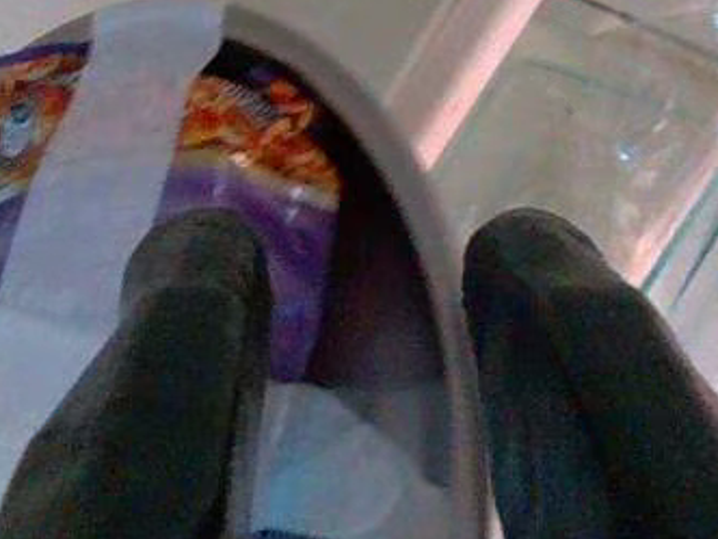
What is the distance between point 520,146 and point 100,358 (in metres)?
0.305

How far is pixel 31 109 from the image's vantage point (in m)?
0.164

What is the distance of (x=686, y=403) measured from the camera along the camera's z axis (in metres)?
0.067

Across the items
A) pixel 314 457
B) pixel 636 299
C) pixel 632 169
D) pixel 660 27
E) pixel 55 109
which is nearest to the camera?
pixel 636 299

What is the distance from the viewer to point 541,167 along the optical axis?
35.0cm

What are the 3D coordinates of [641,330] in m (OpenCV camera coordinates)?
(0.022, 0.005, 0.073)

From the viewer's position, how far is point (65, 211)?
14.5 cm

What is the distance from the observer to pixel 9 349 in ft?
0.475

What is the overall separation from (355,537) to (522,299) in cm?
4.7

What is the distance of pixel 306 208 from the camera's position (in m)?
0.129

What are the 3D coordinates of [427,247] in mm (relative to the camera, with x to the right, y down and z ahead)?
(8, -3, 111)

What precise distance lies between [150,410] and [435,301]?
0.050 m

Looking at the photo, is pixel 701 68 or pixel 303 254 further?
pixel 701 68

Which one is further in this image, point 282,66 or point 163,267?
point 282,66

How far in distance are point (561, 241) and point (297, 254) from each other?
1.82 inches

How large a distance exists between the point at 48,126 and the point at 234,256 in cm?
8.8

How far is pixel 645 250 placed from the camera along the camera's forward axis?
311mm

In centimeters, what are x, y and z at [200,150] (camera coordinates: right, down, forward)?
(-2.5, -1.9, 13.7)

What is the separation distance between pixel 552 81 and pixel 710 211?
7.7 centimetres

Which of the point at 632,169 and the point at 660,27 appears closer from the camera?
the point at 660,27

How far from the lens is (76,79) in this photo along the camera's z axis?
6.23 inches

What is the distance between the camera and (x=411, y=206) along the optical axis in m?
0.117

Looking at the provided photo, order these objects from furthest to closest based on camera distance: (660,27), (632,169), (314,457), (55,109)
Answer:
(632,169) → (660,27) → (55,109) → (314,457)
